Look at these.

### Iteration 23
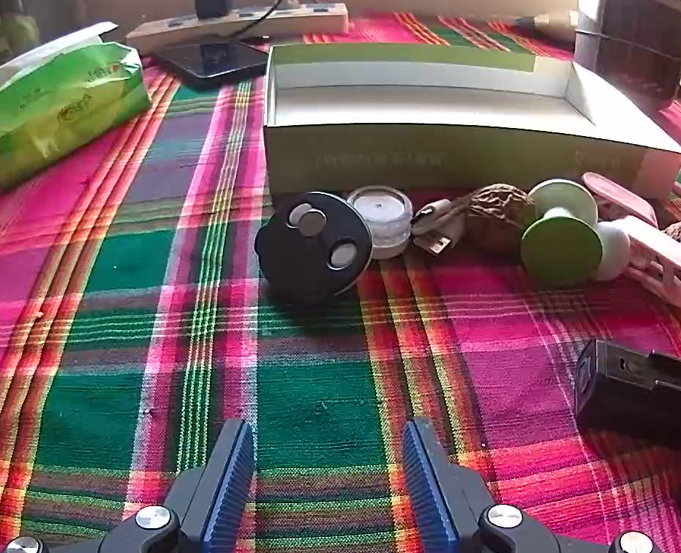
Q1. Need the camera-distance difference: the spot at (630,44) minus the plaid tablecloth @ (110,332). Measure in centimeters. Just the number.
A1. 15.9


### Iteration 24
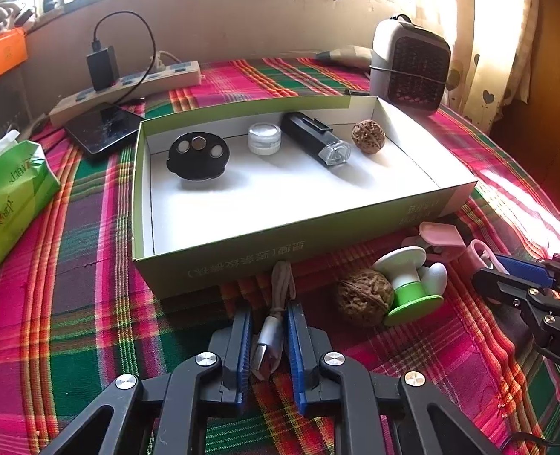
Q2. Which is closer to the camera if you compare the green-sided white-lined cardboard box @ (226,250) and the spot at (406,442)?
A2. spot at (406,442)

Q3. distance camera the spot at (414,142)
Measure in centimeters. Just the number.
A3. 22.5

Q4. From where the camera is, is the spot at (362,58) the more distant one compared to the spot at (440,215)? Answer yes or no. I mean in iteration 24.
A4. Yes.


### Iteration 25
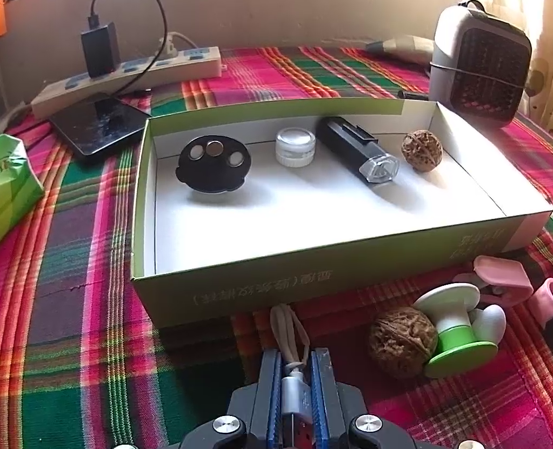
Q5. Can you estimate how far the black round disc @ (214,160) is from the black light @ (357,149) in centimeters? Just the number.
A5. 9.4

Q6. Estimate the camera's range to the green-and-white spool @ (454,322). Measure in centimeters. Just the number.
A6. 11.8

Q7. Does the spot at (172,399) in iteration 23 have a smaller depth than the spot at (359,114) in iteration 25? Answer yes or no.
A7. Yes.


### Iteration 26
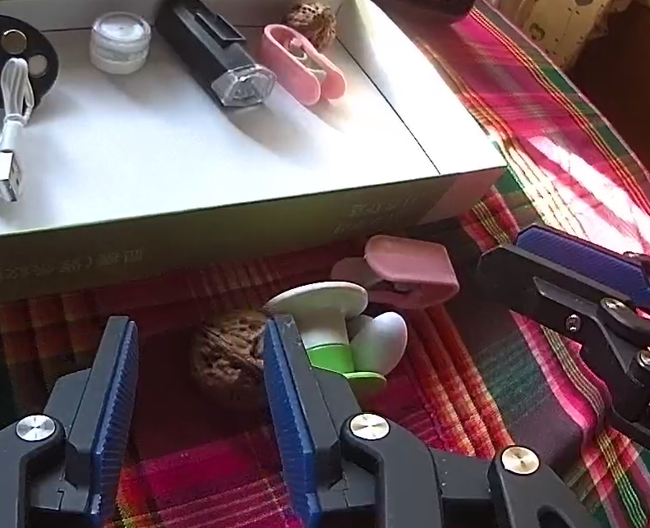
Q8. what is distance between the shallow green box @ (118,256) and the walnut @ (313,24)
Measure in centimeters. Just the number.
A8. 16.8

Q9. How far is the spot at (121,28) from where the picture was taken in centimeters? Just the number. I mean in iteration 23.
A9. 53.7

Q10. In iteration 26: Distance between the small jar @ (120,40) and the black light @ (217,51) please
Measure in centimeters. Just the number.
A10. 4.3

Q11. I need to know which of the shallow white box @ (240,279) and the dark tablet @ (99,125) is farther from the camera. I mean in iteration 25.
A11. dark tablet

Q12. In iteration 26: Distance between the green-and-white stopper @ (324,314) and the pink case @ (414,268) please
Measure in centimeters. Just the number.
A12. 4.4

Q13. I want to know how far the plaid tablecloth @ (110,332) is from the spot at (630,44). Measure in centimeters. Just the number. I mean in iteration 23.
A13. 45.3

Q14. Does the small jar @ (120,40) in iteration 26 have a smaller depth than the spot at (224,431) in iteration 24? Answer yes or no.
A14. No.

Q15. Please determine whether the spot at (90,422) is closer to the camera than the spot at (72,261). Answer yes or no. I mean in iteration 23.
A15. Yes.

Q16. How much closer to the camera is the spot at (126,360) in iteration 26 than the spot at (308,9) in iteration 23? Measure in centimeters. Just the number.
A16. 36.0

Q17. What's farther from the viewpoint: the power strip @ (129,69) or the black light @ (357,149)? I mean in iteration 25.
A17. power strip

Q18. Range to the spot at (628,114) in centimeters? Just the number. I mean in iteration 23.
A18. 25.2

